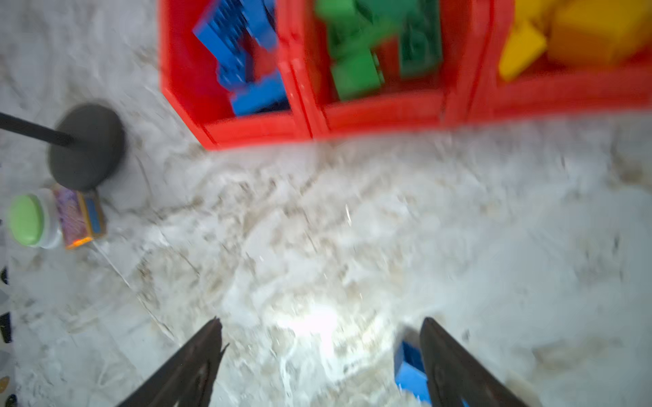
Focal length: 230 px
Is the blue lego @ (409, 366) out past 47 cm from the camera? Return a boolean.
false
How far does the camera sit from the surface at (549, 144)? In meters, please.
Roughly 0.184 m.
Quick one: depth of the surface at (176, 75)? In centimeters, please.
Roughly 20.2 cm.
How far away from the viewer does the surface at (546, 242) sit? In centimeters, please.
It's roughly 18.6 cm from the lens.
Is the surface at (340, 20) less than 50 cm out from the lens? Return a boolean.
true
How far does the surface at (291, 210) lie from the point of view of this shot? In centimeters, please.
It's about 24.9 cm away.
